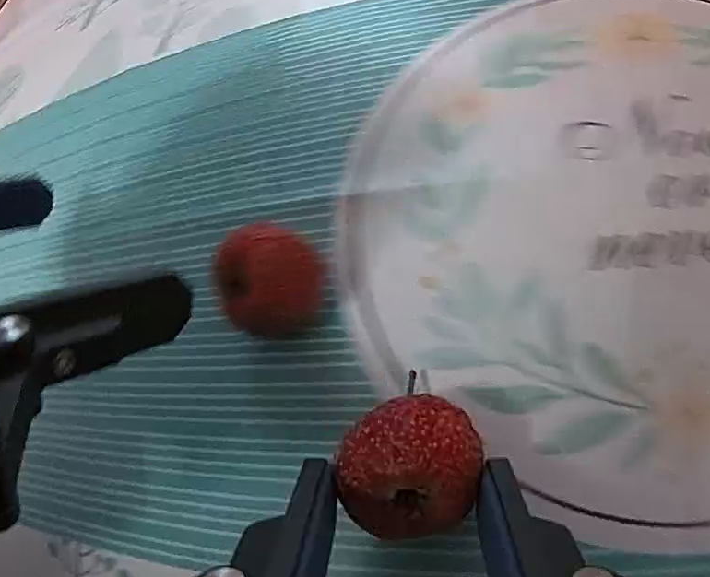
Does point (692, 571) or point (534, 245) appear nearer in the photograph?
point (692, 571)

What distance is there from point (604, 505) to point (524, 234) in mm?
78

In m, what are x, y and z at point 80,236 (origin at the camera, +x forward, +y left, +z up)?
(0.229, 0.122, 0.024)

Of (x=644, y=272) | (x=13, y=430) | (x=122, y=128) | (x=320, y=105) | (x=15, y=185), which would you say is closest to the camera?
(x=13, y=430)

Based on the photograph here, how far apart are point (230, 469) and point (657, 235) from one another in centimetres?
14.0

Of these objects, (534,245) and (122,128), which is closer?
(534,245)

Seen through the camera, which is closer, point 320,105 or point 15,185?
point 15,185

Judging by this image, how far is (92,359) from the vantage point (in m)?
0.105

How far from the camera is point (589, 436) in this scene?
0.127 meters

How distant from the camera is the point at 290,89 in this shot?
218 mm

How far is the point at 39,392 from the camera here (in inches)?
3.66

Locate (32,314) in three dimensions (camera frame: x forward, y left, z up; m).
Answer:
(0.099, 0.064, -0.004)

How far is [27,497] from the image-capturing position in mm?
182

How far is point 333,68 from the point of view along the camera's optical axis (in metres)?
0.215

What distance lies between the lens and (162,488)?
0.533 ft

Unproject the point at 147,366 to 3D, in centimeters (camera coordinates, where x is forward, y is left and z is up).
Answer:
(18.4, 7.2, -2.6)

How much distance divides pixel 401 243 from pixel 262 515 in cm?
8.9

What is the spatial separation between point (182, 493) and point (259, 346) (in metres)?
0.052

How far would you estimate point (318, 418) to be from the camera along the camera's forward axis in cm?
15.4

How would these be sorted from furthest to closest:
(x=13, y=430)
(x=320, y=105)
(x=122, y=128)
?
(x=122, y=128) → (x=320, y=105) → (x=13, y=430)

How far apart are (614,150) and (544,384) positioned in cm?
7.7

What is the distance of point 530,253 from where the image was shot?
0.153 metres

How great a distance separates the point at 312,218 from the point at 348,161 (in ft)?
0.079
